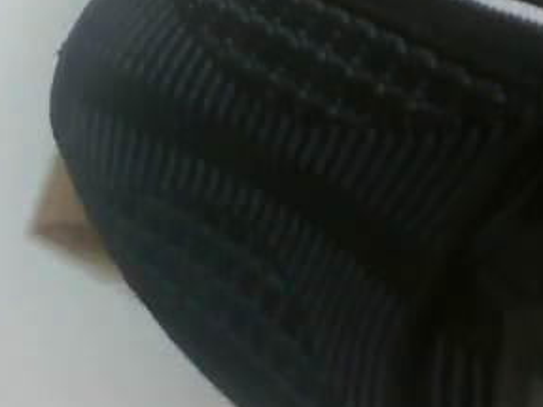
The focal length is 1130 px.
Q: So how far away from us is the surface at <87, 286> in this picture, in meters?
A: That's 0.450 m.
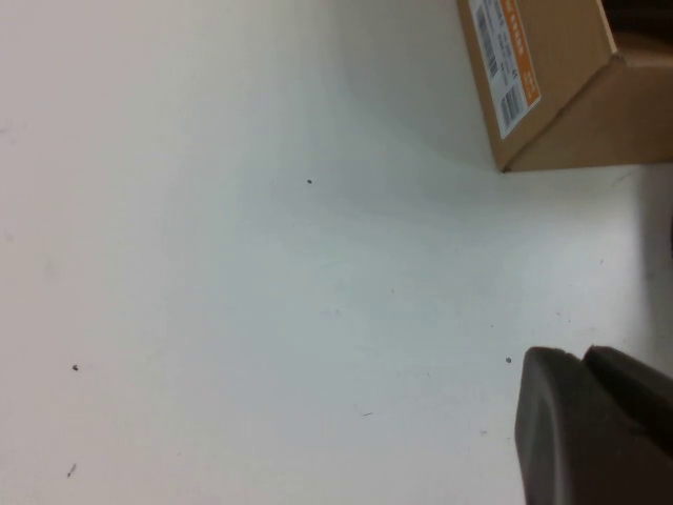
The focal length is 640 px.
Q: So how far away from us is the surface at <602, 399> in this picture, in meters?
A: That's 0.091 m.
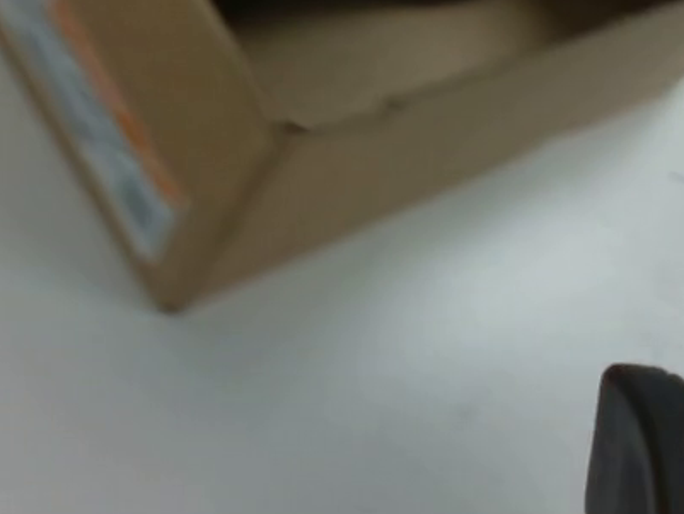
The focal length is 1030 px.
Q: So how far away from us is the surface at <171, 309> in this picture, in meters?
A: That's 0.358 m.
